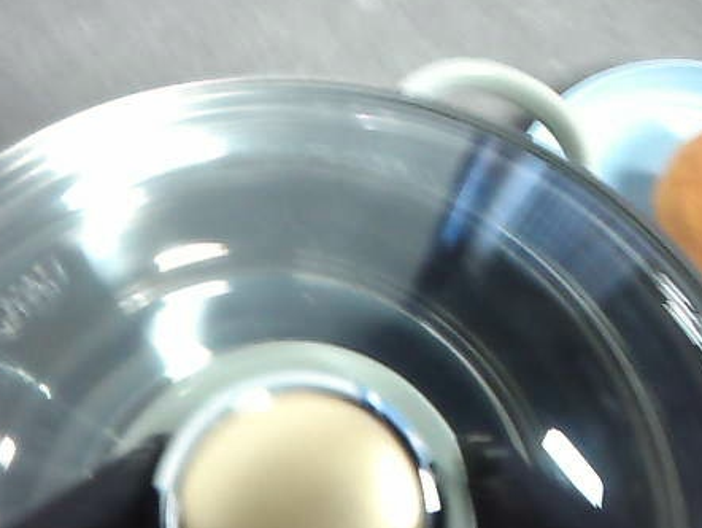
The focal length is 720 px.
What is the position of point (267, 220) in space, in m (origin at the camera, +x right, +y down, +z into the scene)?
(-0.024, -0.013, 0.210)

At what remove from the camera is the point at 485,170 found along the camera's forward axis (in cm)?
20.9

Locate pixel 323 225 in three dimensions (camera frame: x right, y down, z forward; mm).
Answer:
(-8, -11, 214)

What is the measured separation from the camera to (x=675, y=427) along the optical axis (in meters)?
0.194

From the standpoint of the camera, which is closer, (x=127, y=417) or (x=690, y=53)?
(x=127, y=417)

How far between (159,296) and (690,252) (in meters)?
0.238

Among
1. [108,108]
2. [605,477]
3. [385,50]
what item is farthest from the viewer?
[385,50]

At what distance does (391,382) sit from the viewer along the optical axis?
4.66 inches

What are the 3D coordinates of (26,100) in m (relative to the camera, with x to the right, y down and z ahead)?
(-0.152, -0.076, 0.338)

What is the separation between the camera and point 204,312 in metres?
0.213

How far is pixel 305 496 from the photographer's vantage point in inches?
4.07

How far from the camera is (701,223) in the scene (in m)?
0.319

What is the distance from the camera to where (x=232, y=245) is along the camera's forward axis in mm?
211

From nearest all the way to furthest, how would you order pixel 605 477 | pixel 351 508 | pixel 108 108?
pixel 351 508 → pixel 108 108 → pixel 605 477

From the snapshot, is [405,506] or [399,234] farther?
[399,234]

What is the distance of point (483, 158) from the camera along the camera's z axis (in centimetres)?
20.8

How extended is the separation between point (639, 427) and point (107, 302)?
0.152m

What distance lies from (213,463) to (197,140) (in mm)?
110

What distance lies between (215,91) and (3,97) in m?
0.196

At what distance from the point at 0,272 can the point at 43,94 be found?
0.613 feet

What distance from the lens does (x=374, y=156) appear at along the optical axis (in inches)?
8.12

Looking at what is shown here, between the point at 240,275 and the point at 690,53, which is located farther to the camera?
the point at 690,53

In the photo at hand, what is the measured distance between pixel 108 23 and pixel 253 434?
12.19 inches
